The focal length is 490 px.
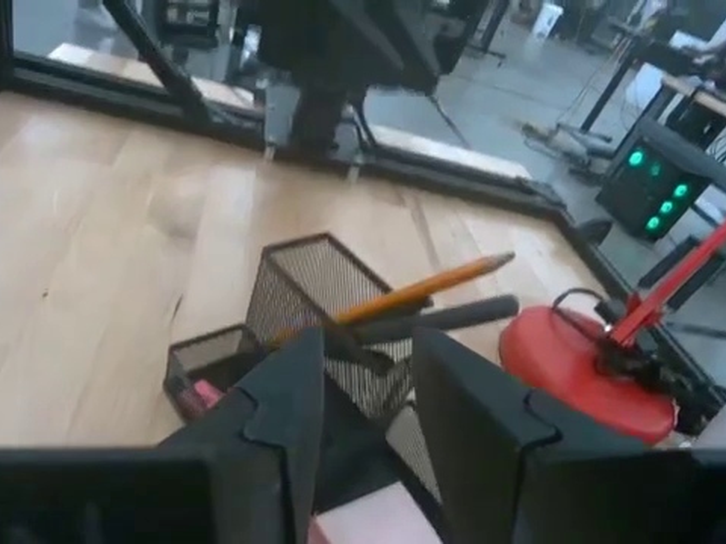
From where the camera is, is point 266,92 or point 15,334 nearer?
point 15,334

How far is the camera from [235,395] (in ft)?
0.228

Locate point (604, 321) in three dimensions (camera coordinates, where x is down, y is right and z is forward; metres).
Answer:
(0.046, 0.223, 0.473)

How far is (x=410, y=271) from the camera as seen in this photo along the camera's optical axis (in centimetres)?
49.5

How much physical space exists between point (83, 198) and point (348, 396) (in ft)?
0.979

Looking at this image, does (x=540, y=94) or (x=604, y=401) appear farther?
(x=540, y=94)

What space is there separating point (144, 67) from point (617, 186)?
3.484 m

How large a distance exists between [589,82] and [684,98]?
1.195m

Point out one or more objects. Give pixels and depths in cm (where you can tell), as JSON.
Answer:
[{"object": "black pen", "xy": [459, 315], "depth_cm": 20.8}, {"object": "orange pencil", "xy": [427, 287]}]

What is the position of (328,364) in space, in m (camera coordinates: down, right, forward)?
(0.051, -0.019, 0.269)

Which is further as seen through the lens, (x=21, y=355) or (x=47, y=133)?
(x=47, y=133)

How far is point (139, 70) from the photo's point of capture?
2.048ft

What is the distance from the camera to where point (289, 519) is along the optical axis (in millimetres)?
63

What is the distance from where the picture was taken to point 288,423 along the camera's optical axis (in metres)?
0.063

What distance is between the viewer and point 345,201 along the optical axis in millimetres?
559

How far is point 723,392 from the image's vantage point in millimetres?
439

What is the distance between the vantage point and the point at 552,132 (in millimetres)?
4254

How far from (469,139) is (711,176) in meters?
1.478
